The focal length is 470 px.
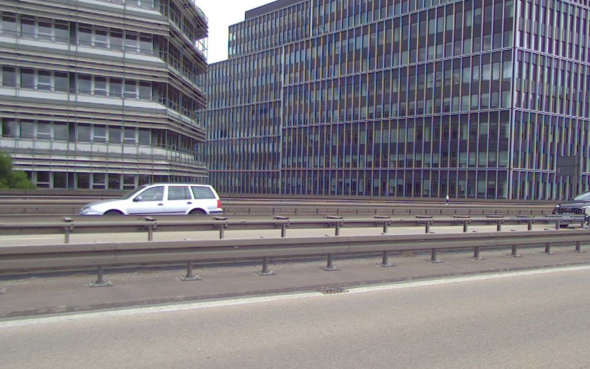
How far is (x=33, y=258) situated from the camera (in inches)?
241

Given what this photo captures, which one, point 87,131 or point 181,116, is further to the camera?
point 181,116

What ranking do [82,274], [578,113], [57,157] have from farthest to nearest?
1. [578,113]
2. [57,157]
3. [82,274]

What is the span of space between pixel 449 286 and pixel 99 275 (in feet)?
18.0

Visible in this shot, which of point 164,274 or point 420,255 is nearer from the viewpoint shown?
point 164,274

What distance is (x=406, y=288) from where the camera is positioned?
7.30 meters

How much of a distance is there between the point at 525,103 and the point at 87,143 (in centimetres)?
5979

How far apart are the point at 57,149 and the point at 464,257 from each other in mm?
39690

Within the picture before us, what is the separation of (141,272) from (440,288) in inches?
188

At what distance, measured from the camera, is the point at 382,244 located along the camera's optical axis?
8.90 m

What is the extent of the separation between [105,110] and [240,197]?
3300 centimetres

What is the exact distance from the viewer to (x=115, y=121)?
42915 millimetres

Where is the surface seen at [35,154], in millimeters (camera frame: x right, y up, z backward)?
(-22843, 2467, -41716)

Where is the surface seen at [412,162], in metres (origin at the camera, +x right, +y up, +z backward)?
(19.93, 3.61, -78.76)

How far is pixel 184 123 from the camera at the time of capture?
55469 mm

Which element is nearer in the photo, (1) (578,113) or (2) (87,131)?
(2) (87,131)

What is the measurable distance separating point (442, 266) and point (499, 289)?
5.54 feet

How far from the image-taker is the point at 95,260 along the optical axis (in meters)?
6.52

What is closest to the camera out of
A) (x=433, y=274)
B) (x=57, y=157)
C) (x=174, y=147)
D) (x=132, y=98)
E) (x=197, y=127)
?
(x=433, y=274)

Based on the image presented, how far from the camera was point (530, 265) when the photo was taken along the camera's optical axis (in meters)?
10.0

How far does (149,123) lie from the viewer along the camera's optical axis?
149ft

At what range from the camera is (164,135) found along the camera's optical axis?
44702 millimetres

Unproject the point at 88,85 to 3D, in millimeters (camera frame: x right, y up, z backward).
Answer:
(-18835, 8640, -43394)
